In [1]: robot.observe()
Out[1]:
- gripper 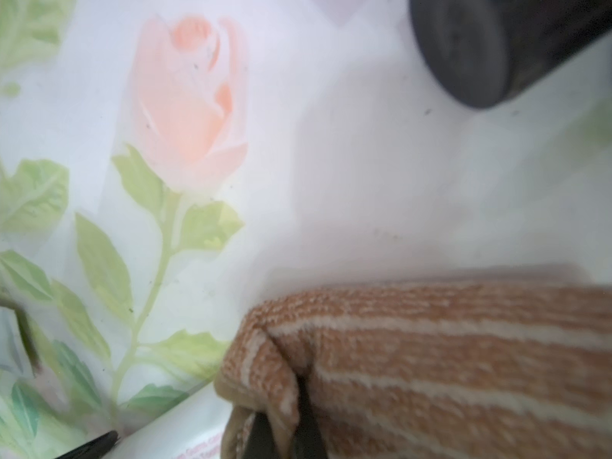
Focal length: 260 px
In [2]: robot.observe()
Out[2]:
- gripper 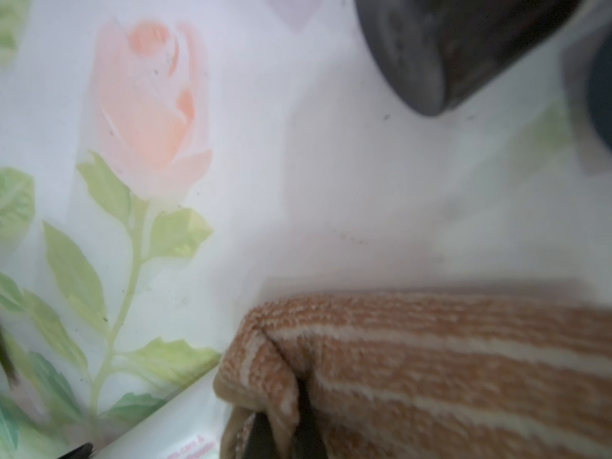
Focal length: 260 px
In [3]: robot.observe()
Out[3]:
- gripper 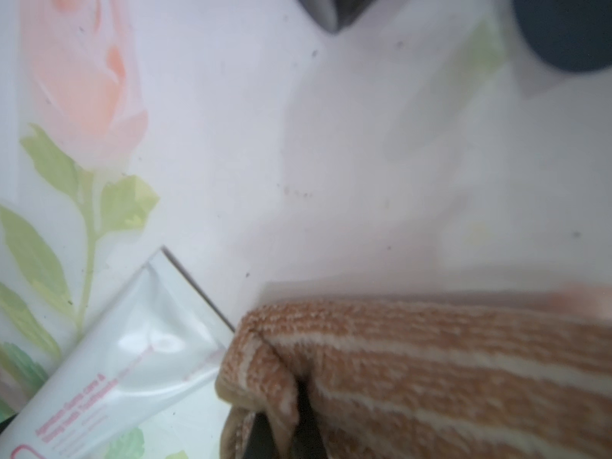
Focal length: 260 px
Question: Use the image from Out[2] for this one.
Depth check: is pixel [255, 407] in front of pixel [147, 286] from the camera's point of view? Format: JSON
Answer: {"estimate": true}

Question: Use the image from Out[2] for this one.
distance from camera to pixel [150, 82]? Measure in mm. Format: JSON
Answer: {"estimate_mm": 73}

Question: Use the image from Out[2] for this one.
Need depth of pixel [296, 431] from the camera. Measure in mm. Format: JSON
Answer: {"estimate_mm": 67}

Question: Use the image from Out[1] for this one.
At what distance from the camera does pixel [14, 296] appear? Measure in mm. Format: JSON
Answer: {"estimate_mm": 130}

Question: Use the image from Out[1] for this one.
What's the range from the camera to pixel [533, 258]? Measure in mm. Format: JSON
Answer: {"estimate_mm": 72}

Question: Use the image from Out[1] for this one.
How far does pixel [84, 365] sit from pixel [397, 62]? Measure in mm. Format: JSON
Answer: {"estimate_mm": 196}

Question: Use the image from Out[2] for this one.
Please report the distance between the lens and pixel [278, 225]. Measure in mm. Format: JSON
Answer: {"estimate_mm": 79}

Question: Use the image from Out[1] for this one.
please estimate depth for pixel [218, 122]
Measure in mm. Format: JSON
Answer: {"estimate_mm": 78}

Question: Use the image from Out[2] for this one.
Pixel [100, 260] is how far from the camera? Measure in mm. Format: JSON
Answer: {"estimate_mm": 98}

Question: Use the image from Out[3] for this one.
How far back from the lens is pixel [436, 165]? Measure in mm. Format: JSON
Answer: {"estimate_mm": 65}

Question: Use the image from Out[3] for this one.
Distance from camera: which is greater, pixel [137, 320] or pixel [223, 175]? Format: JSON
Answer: {"estimate": "pixel [137, 320]"}

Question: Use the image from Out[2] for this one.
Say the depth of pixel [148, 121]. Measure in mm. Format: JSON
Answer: {"estimate_mm": 76}

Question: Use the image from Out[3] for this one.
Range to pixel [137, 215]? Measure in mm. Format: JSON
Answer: {"estimate_mm": 84}

